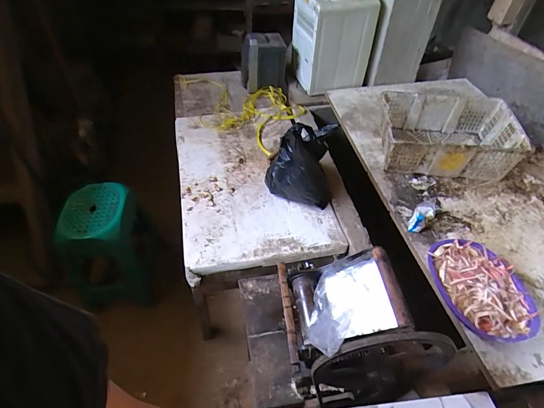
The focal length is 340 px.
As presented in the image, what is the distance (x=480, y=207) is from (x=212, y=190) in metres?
0.96

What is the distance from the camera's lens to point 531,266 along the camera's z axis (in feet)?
3.42

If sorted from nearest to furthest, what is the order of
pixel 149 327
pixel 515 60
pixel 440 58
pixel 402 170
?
pixel 402 170, pixel 149 327, pixel 515 60, pixel 440 58

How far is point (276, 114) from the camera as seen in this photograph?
1648 millimetres

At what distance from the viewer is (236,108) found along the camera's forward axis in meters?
1.84

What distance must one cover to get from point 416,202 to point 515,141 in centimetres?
43.0

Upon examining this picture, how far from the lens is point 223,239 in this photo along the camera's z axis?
1105mm

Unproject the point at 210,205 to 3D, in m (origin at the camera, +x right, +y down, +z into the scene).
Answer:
(-0.223, 0.007, 1.205)

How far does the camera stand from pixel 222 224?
115.1cm

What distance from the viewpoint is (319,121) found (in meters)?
1.70

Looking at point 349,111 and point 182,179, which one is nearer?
point 182,179

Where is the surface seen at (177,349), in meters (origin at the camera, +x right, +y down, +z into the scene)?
(-0.409, 0.631, 1.418)

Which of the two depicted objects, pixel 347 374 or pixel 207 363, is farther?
pixel 207 363

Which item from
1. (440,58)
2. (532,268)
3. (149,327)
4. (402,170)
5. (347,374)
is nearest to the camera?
(347,374)

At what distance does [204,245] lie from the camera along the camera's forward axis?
42.98 inches

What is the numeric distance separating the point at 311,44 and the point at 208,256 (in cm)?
109.8

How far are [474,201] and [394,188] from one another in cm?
27.9

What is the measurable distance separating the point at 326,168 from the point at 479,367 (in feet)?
2.77

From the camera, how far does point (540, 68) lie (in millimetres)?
1450

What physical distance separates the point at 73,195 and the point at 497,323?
1.44 meters

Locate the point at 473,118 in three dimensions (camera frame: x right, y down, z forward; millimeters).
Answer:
(854, -361, 1488)

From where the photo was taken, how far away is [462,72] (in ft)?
6.47
